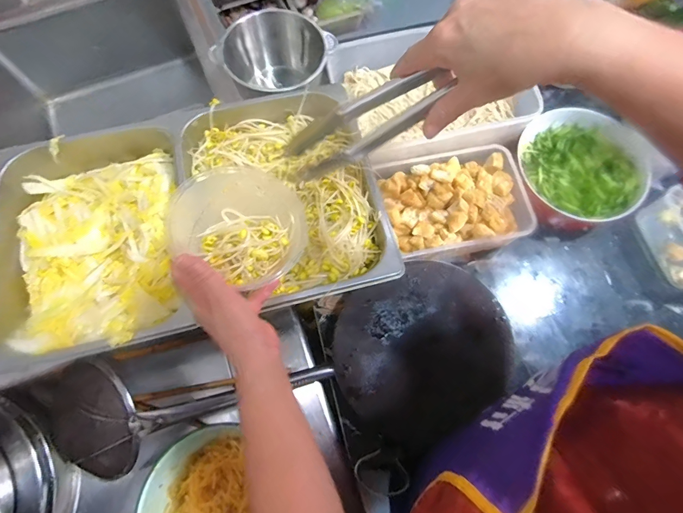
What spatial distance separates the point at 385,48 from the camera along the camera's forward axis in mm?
641

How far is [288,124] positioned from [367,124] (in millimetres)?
139

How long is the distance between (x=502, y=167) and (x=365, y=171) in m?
0.219

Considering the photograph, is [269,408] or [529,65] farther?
[269,408]

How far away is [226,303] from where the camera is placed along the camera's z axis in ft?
1.127

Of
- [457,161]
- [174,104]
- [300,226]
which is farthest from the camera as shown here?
[174,104]

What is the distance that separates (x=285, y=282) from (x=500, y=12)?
1.173 ft

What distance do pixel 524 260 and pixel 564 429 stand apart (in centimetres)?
37.0

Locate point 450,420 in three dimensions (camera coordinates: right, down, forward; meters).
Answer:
(0.143, 0.215, 0.488)

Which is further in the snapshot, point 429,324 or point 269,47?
point 269,47

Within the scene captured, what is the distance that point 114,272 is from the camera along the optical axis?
52.9 centimetres

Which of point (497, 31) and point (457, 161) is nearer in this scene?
point (497, 31)

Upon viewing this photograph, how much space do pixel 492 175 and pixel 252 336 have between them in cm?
42.1

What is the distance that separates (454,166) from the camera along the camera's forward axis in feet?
1.881

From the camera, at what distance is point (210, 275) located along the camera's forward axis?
342 mm

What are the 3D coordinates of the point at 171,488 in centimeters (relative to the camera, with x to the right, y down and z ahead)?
(-21.9, 29.9, 48.1)

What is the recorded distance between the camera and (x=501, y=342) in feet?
1.718

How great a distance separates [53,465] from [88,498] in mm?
74

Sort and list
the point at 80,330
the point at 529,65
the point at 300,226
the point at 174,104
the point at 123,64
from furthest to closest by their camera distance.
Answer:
the point at 174,104, the point at 123,64, the point at 80,330, the point at 300,226, the point at 529,65

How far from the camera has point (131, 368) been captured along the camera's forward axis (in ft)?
2.227

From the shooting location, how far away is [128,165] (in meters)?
0.548

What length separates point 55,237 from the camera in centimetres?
51.7

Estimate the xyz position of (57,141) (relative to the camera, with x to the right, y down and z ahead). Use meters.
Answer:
(-0.405, -0.165, 0.532)
